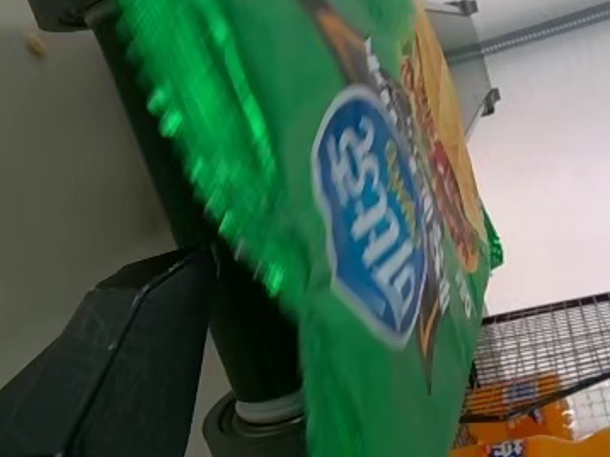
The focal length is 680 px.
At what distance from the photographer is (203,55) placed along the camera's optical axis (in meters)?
0.076

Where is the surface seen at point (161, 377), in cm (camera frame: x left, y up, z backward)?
(1.7, -1.8, -8.2)

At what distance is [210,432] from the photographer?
0.433ft

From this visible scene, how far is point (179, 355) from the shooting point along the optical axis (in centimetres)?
8.8

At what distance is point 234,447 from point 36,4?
0.280 feet

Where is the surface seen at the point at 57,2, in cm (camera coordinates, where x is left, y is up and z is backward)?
(4.0, 3.7, -11.6)

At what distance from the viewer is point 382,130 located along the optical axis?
116mm

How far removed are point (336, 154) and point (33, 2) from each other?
0.200ft

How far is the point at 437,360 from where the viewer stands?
0.122 m

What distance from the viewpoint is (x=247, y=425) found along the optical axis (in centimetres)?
13.0

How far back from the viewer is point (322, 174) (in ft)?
0.296

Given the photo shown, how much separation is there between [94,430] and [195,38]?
0.138 ft

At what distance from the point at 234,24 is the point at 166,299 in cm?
3.3

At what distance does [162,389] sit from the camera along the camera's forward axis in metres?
0.082

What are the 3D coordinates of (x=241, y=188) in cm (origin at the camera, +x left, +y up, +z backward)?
(0.7, 0.5, -7.8)

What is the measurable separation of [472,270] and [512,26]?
738 millimetres

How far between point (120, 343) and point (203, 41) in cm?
3.4

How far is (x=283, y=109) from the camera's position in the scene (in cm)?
8.1
